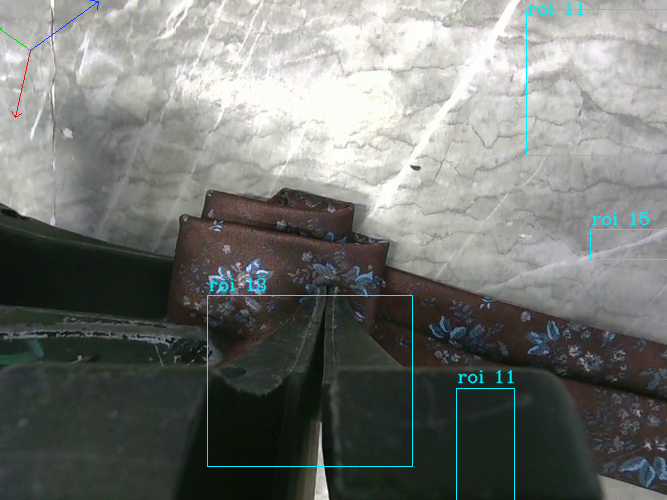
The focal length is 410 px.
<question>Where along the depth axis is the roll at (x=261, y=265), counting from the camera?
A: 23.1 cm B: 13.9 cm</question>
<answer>B</answer>
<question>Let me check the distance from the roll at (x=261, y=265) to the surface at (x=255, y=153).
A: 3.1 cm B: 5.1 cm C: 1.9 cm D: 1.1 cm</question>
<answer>B</answer>
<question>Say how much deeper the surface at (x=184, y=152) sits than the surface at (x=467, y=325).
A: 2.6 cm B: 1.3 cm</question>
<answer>A</answer>
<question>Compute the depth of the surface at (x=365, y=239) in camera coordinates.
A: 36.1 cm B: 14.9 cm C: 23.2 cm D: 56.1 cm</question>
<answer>B</answer>
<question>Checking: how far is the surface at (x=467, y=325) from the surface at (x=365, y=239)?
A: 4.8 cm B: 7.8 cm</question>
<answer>A</answer>
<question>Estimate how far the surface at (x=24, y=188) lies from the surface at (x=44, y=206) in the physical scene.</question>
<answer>1.4 cm</answer>
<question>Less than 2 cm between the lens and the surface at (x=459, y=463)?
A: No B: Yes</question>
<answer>A</answer>
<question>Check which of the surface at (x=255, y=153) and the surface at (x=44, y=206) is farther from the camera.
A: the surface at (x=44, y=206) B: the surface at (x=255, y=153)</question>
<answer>A</answer>
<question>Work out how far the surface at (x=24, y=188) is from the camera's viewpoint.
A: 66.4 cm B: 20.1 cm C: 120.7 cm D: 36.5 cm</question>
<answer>B</answer>
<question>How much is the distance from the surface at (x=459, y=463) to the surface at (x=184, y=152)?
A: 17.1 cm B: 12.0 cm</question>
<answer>A</answer>
